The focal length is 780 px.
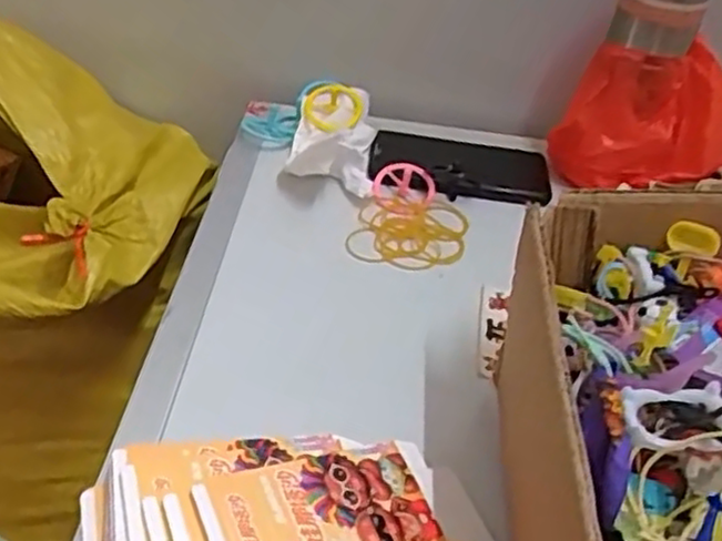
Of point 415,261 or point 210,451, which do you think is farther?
point 415,261

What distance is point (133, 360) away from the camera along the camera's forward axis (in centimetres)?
73.3

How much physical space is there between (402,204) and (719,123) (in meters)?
0.27

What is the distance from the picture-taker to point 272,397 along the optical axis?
66.2 centimetres

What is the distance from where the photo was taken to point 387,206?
0.63 meters

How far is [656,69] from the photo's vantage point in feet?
1.95

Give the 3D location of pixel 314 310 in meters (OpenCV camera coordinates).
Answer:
(-0.038, 0.033, 0.630)

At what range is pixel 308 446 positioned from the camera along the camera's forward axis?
420 mm

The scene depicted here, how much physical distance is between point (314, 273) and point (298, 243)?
0.03m

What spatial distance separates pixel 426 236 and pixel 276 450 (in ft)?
0.83

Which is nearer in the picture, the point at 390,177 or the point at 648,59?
the point at 648,59

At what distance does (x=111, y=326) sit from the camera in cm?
72.4

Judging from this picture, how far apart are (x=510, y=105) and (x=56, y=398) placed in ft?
1.99

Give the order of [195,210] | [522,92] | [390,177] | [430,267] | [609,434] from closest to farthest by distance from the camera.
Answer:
[609,434]
[430,267]
[390,177]
[195,210]
[522,92]

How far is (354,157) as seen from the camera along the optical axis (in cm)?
65.0

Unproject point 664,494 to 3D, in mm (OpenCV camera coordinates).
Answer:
(125, 92, 323)

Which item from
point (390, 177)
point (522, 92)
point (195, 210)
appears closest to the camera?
point (390, 177)

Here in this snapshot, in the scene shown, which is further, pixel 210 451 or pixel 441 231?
pixel 441 231

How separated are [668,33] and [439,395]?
0.34 metres

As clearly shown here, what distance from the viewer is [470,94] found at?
961mm

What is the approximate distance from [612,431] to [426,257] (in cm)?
31.1

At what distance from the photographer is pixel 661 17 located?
0.59 meters

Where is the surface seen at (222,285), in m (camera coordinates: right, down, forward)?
(-0.120, 0.013, 0.671)
